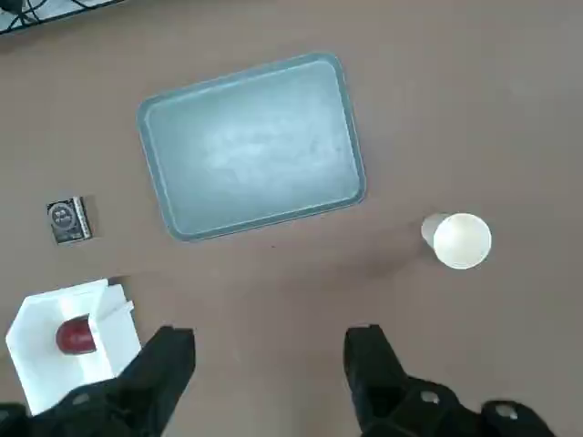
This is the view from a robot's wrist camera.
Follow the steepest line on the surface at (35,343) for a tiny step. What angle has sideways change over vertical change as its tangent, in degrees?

3°

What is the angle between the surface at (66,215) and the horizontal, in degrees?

3°

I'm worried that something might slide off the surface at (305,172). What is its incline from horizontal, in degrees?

0°

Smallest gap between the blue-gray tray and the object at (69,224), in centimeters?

12.9 cm

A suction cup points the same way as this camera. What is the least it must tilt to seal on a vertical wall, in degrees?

82°

